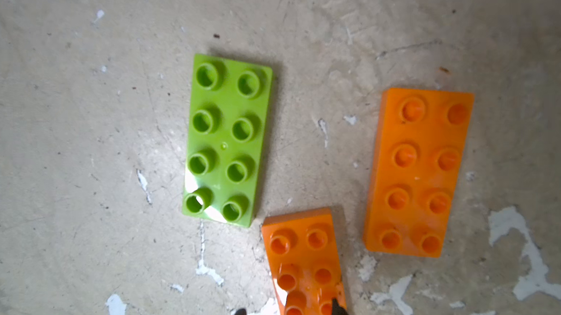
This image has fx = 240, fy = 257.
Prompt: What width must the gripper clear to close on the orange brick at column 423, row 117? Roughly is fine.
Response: 33 millimetres

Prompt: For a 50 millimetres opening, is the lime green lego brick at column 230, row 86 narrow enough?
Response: yep

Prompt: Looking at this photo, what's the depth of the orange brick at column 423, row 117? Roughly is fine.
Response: 93 millimetres

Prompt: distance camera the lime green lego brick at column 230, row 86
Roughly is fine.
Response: 96 millimetres

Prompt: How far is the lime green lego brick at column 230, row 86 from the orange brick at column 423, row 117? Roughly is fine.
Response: 75 millimetres

